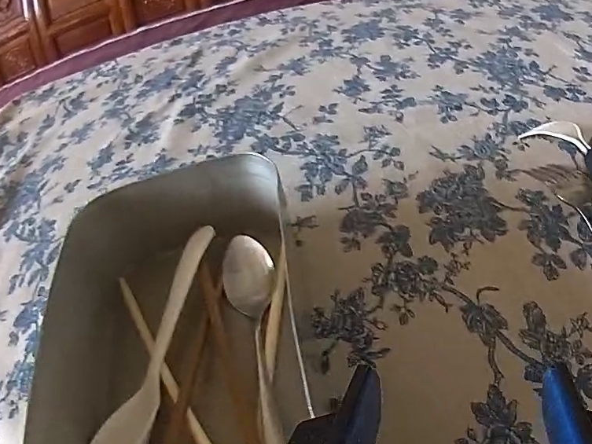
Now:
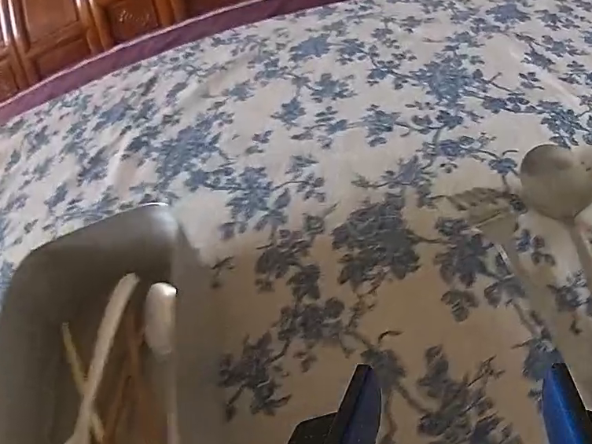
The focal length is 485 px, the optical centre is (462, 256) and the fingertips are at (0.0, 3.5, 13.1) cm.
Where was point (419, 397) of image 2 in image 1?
[522, 347]
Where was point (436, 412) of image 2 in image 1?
[540, 360]
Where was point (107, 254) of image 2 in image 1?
[178, 205]
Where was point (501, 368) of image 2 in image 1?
out of view
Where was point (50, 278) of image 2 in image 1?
[110, 230]
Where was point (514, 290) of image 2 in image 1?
out of view
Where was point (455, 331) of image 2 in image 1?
[548, 289]
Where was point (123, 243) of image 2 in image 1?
[198, 194]
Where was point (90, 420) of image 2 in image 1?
[160, 375]
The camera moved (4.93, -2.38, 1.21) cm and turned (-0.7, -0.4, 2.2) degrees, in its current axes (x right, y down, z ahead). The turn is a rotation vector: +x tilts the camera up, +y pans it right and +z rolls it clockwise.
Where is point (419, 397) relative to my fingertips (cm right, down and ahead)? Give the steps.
Same point in image 1: (522, 347)
Lens distortion: small
Without the rotation = (522, 347) rotated by (0.7, 0.4, -2.2) degrees = (529, 339)
Parallax in x = 529 − 419 = 110 px
Pixels from centre = 529 − 462 = 67 px
Depth = (focal length × move right − pixels from centre × move ahead) ÷ parallax = (485 × 4.93 − 67 × 1.21) ÷ 110 = (2391.05 − 81.07) ÷ 110 = 2309.98 ÷ 110 = 21.0 cm
Right of the camera ≈ -2.0 cm
Down from the camera ≈ 6.3 cm
Offset = (right, down, depth) − fingertips = (-2.0, 6.3, 21.0) − (0.0, 3.5, 13.1) = (-2.0, 2.8, 7.9) cm
If I closed now, would that point be between the fingertips? no
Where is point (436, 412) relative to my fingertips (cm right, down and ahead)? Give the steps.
Same point in image 1: (540, 360)
Lens distortion: small
Without the rotation = (540, 360) rotated by (0.7, 0.4, -2.2) degrees = (547, 351)
Parallax in x = 547 − 436 = 111 px
Pixels from centre = 547 − 462 = 85 px
Depth = (focal length × move right − pixels from centre × move ahead) ÷ parallax = (485 × 4.93 − 85 × 1.21) ÷ 111 = (2391.05 − 102.85) ÷ 111 = 2288.2 ÷ 111 = 20.6 cm
Right of the camera ≈ -1.2 cm
Down from the camera ≈ 6.9 cm
Offset = (right, down, depth) − fingertips = (-1.2, 6.9, 20.6) − (0.0, 3.5, 13.1) = (-1.2, 3.4, 7.5) cm
If I closed now, would that point be between the fingertips? no
